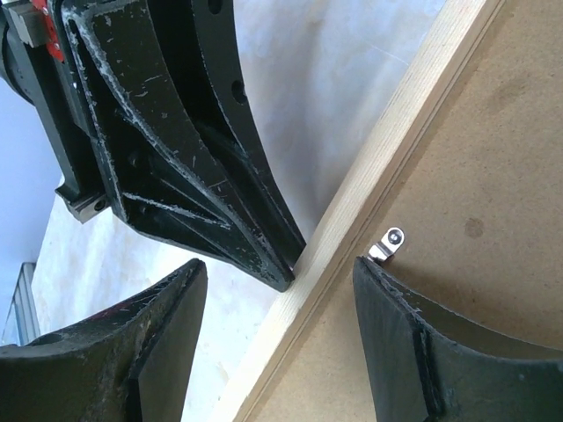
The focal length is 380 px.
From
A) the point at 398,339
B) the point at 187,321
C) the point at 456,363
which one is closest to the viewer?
the point at 456,363

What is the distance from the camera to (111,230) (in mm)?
373

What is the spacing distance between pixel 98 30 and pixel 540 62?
0.13m

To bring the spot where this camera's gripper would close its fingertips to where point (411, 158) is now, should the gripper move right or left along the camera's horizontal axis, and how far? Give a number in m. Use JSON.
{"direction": "right", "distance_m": 0.048}

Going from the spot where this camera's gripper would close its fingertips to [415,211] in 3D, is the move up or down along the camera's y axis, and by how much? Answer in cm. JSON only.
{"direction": "up", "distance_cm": 2.1}

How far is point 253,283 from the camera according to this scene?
213mm

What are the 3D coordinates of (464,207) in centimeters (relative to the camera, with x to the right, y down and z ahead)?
(6.1, -0.1, 12.5)

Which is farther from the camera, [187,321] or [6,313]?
[6,313]

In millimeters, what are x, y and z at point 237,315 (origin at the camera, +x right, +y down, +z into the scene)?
(-25, 60, 220)

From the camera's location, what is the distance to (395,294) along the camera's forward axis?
0.341 ft

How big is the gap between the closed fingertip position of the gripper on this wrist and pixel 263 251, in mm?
9

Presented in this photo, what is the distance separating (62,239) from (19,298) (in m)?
0.22

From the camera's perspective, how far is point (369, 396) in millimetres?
143

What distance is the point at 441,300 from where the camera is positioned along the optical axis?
0.415ft

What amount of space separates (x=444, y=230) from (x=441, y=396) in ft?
0.24

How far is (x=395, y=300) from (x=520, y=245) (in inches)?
1.78

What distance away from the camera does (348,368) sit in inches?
5.93

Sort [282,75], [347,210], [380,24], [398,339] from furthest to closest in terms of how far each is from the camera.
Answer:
1. [282,75]
2. [380,24]
3. [347,210]
4. [398,339]

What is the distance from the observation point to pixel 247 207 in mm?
156

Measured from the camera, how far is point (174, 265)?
277mm

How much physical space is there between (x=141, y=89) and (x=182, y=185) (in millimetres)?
42

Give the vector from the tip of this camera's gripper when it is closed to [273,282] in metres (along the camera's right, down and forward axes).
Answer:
(-0.003, 0.009, 0.014)

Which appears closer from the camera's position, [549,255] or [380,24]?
[549,255]

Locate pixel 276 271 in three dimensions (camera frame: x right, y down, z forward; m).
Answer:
(-0.002, 0.025, 0.157)

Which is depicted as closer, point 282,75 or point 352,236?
point 352,236

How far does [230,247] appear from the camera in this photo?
159 millimetres

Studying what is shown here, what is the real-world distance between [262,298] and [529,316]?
0.424 ft
